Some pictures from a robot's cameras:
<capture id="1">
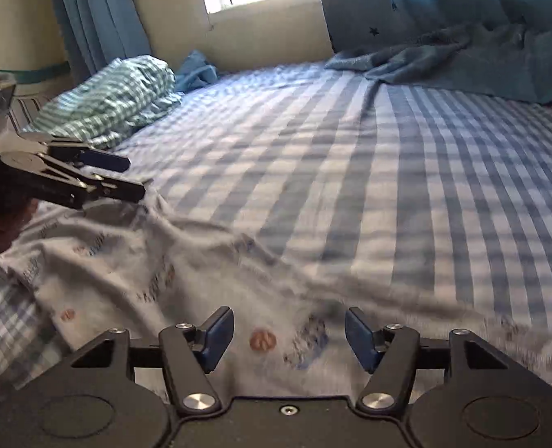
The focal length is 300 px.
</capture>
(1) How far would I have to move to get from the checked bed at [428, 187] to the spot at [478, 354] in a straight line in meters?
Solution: The real-world distance between the checked bed at [428, 187] and the spot at [478, 354] is approximately 0.259 m.
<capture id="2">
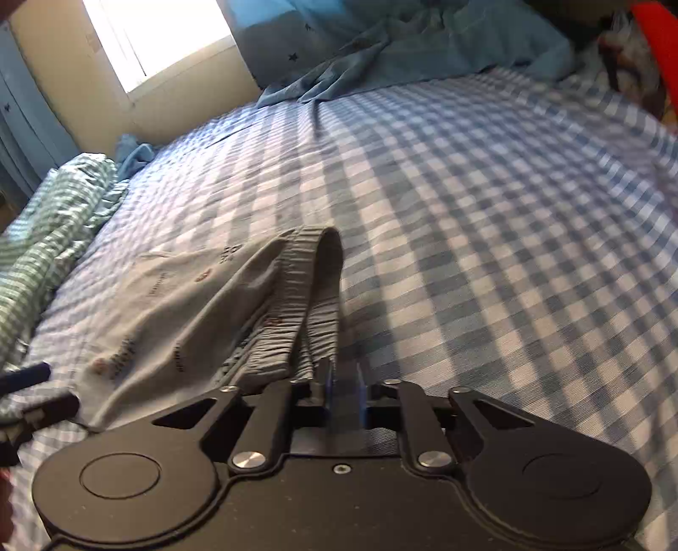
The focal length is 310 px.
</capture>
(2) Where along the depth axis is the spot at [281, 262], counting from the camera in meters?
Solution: From where the picture was taken, the spot at [281, 262] is about 0.191 m away.
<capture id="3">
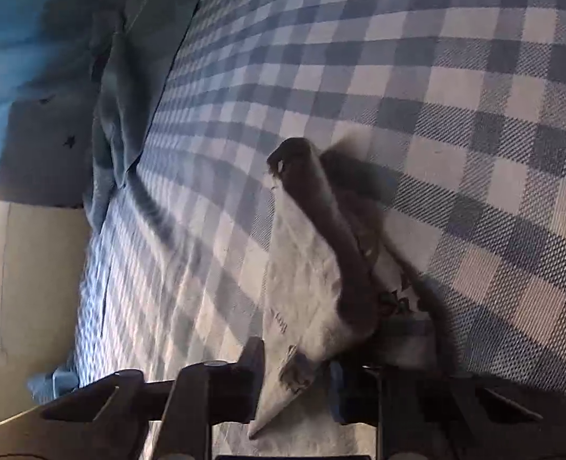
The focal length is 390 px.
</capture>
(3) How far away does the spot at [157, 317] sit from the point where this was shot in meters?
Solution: The distance from the camera to the spot at [157, 317] comes out to 0.390 m.
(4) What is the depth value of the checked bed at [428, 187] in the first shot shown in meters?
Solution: Measured from the camera, the checked bed at [428, 187] in the first shot shown is 0.295 m away.
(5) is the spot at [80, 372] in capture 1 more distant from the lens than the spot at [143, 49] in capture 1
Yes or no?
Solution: No.
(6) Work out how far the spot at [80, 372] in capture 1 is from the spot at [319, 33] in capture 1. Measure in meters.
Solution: The segment joining the spot at [80, 372] in capture 1 and the spot at [319, 33] in capture 1 has a length of 1.213 m.
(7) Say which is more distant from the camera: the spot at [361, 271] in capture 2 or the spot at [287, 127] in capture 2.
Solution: Between the spot at [287, 127] in capture 2 and the spot at [361, 271] in capture 2, the one that lies farther from the camera is the spot at [287, 127] in capture 2.
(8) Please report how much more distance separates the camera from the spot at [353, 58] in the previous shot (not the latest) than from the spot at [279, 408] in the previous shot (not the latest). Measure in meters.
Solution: The difference in camera distance, the spot at [353, 58] in the previous shot (not the latest) minus the spot at [279, 408] in the previous shot (not the latest), is 0.625 m.
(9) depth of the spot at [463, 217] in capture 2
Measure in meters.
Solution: Along the camera's viewing axis, the spot at [463, 217] in capture 2 is 0.278 m out.
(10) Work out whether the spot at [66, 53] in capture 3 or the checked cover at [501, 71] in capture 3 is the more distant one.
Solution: Of the spot at [66, 53] in capture 3 and the checked cover at [501, 71] in capture 3, the one sitting further away is the spot at [66, 53] in capture 3.
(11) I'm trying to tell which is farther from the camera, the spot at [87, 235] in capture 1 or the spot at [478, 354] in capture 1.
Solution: Comparing the spot at [478, 354] in capture 1 and the spot at [87, 235] in capture 1, the more distant object is the spot at [87, 235] in capture 1.
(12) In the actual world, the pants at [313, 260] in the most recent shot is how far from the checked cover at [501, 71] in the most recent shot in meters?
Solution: Going straight from the pants at [313, 260] in the most recent shot to the checked cover at [501, 71] in the most recent shot covers 0.099 m.
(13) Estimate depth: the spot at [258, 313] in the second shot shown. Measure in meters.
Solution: In camera coordinates, the spot at [258, 313] in the second shot shown has a depth of 0.189 m.
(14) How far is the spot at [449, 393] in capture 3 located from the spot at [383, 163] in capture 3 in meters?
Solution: Between the spot at [449, 393] in capture 3 and the spot at [383, 163] in capture 3, the distance is 0.112 m.
